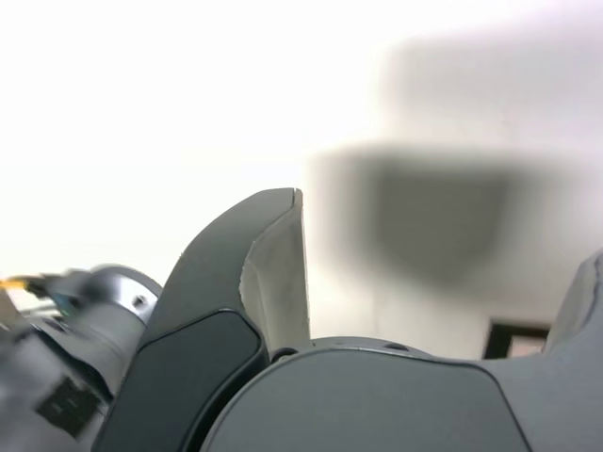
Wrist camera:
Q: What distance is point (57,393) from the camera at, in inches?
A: 10.0 inches.
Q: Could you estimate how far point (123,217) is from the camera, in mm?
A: 294 millimetres.
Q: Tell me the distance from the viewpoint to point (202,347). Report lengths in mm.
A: 67 millimetres.
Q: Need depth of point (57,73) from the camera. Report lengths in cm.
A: 24.3 centimetres.
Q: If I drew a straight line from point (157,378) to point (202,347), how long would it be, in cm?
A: 0.9 centimetres.
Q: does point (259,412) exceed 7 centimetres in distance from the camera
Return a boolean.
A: False
